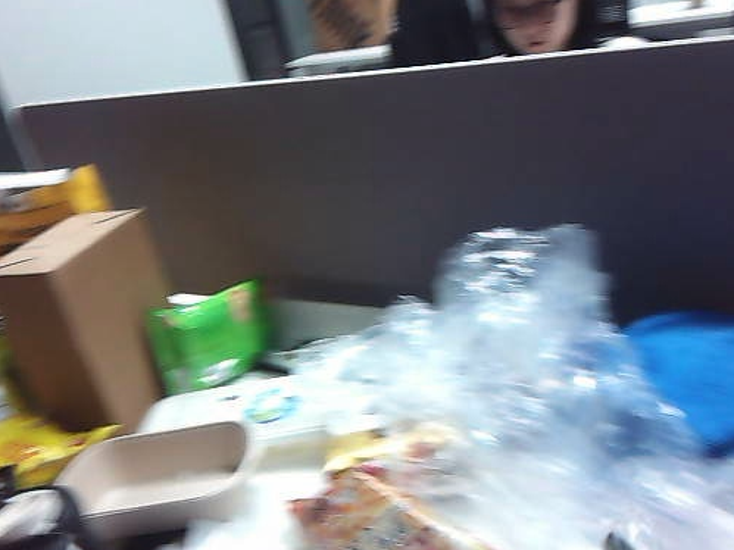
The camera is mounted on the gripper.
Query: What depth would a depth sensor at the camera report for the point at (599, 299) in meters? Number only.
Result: 0.541
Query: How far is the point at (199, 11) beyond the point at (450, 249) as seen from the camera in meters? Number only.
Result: 2.666
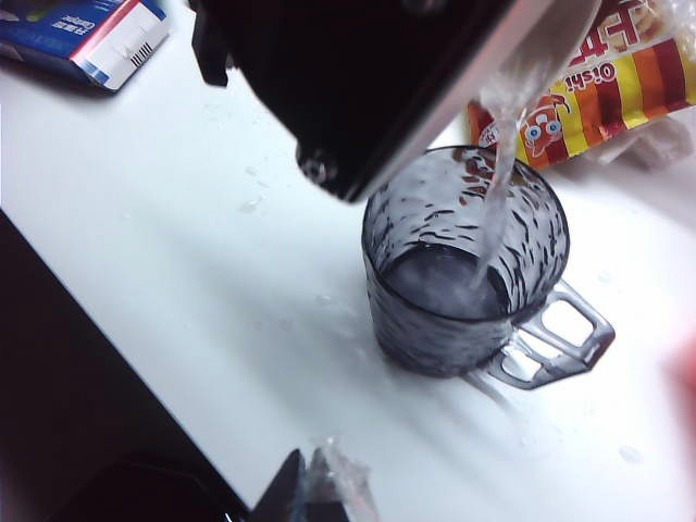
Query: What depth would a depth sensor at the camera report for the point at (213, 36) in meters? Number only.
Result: 0.176
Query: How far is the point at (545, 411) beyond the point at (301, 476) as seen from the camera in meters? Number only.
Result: 0.167
